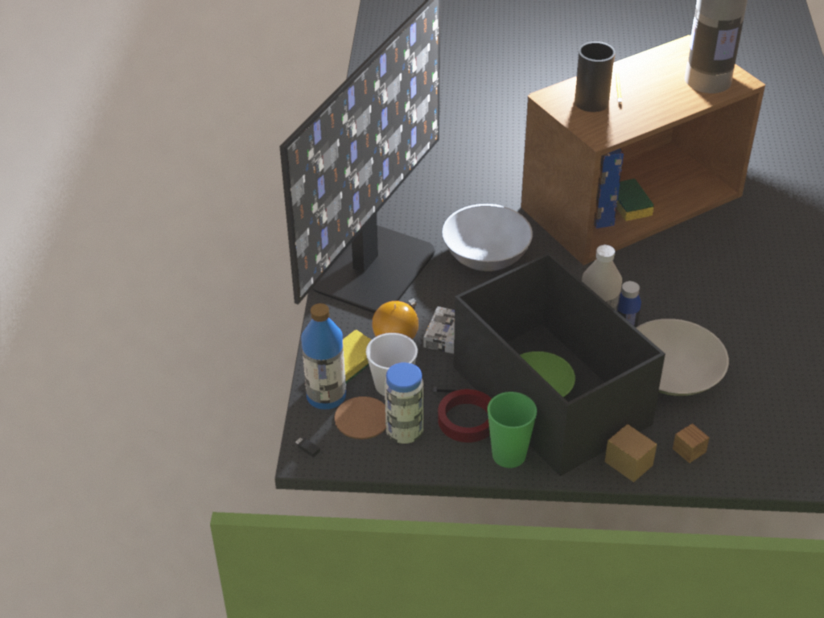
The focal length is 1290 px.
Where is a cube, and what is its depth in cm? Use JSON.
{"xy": [690, 442], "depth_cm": 210.2}
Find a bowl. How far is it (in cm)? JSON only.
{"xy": [487, 236], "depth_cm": 253.2}
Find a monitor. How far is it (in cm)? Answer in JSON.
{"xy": [364, 170], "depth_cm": 228.2}
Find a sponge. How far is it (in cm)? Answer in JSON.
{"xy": [633, 200], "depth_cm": 255.9}
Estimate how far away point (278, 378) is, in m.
3.213
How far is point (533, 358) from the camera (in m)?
2.268
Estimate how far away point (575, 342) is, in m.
2.282
